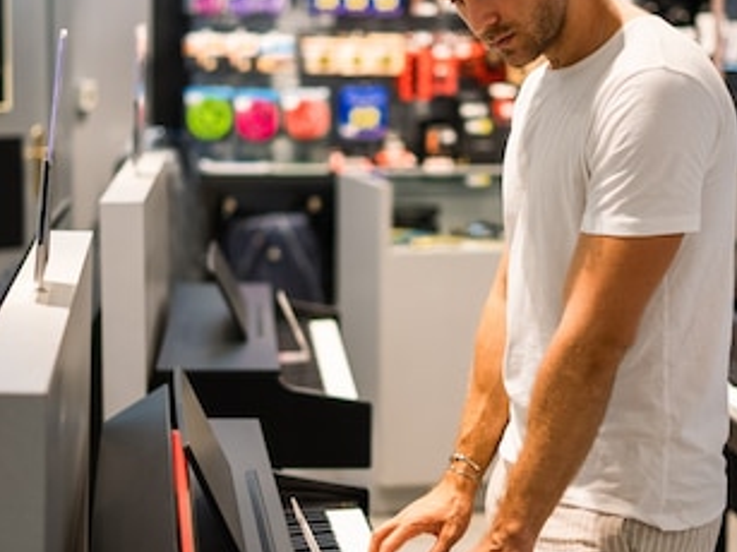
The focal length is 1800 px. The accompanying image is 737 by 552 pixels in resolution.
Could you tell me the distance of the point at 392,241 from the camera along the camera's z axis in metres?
6.30

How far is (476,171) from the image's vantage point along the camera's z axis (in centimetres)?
711

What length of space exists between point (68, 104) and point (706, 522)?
19.1 ft

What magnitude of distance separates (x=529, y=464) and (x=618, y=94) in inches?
17.5

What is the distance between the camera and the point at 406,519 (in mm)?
2342

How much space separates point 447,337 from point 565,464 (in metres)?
4.01

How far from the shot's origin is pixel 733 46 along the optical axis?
295 inches

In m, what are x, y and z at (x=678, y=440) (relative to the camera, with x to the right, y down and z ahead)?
(0.38, 0.20, 2.19)

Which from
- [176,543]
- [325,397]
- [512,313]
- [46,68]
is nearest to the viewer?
[176,543]

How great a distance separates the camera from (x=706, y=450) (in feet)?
7.29

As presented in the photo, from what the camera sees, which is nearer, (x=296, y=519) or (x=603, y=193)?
(x=603, y=193)

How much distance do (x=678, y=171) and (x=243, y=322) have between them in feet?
8.08

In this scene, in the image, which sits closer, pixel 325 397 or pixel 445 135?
pixel 325 397

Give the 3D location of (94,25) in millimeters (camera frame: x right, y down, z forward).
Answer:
(-1170, -1073, 7710)

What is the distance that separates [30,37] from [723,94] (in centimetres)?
566

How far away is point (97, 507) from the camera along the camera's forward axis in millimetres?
2188

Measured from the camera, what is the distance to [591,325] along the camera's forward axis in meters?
2.09

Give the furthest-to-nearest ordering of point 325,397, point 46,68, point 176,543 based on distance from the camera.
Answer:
point 46,68, point 325,397, point 176,543

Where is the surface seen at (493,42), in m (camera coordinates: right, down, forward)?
(0.16, -0.29, 2.25)

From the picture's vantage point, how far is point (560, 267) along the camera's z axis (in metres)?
2.25

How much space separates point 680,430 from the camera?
219 centimetres

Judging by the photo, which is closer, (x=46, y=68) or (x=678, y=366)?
(x=678, y=366)

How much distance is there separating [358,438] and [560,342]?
2161mm
